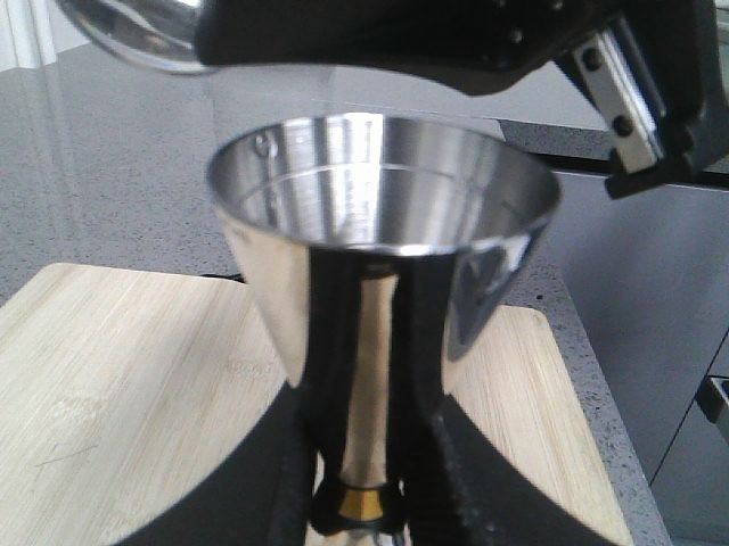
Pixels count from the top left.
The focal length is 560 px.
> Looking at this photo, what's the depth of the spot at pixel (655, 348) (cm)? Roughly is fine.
87 cm
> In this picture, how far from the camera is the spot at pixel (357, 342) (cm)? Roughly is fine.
7 cm
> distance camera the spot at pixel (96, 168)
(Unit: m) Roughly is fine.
0.48 m
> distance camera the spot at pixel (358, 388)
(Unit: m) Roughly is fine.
0.08 m
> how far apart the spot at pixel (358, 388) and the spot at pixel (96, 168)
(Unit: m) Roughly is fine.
0.47 m
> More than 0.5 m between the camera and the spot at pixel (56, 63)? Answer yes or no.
yes
